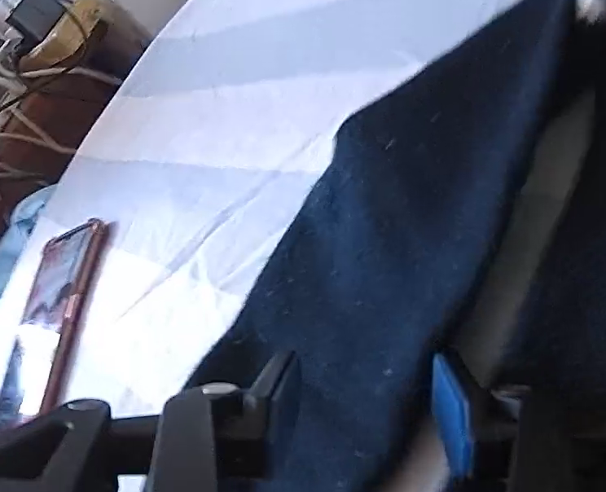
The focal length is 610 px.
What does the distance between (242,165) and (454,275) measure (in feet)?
0.440

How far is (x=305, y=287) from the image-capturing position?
0.165 meters

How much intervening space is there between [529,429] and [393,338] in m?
0.060

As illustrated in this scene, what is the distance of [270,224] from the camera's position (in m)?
0.213

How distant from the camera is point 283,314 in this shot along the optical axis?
0.165m

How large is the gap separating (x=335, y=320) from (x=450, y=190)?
0.044m

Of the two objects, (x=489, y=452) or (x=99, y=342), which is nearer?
(x=489, y=452)

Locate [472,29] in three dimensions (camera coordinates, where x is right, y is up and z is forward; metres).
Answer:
(0.057, 0.074, 0.193)

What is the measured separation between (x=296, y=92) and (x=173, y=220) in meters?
0.077

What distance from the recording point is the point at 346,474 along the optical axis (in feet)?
0.426

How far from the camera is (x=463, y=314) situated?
5.16 inches

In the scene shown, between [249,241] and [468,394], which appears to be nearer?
[468,394]

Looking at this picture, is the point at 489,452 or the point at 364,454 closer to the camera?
the point at 489,452

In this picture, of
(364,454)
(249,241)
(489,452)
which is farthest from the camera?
(249,241)

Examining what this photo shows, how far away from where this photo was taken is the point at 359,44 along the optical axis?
23.2 cm

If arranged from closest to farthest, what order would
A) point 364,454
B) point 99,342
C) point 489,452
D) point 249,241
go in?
point 489,452
point 364,454
point 249,241
point 99,342

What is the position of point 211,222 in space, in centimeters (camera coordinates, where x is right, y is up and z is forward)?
(-3.7, 0.9, 24.1)

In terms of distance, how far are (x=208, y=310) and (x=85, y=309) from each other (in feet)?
0.353

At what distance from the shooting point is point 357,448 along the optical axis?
13.1 cm

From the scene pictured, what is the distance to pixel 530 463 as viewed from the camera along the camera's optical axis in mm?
70

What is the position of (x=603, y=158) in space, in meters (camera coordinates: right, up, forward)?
(0.070, 0.020, 0.128)

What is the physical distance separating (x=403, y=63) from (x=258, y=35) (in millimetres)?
115

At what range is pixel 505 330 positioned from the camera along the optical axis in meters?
0.125
